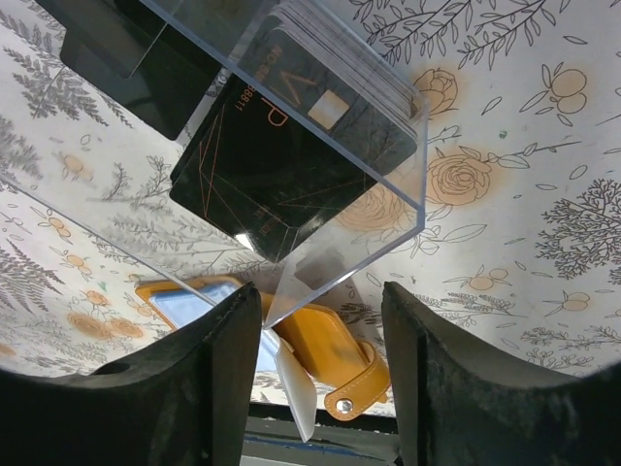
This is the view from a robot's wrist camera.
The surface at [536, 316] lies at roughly 21.9 cm from the camera.
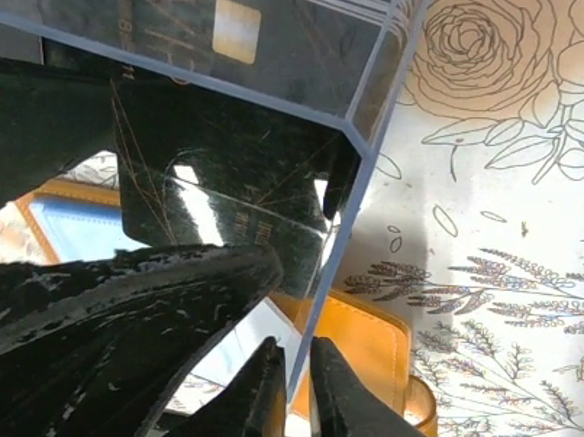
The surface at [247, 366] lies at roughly 12.0 cm from the camera.
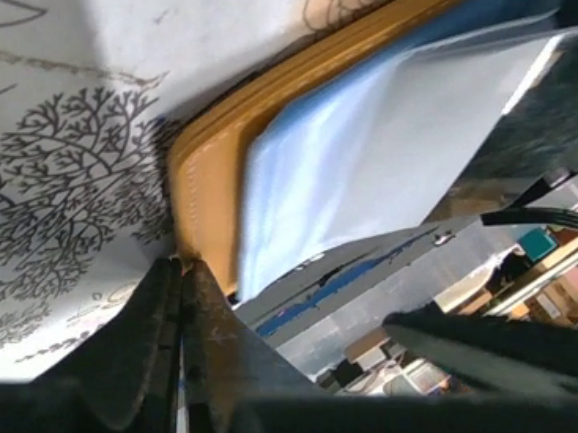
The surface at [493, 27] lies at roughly 11.8 cm from the camera.
